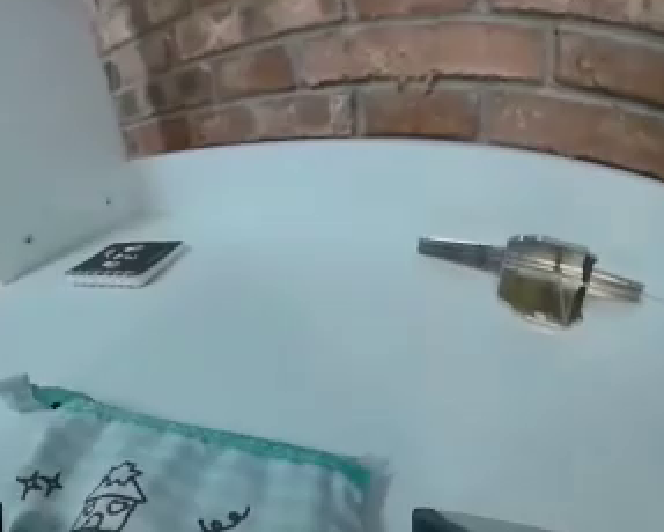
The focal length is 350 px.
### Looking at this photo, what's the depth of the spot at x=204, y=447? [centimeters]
10.8 cm

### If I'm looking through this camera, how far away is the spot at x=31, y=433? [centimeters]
11.9 cm

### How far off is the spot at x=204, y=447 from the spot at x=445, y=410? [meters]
0.109 m

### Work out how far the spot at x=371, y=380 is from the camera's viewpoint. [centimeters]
17.2 cm

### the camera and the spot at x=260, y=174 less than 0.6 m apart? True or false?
True

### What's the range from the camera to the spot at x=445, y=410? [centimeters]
15.6 cm

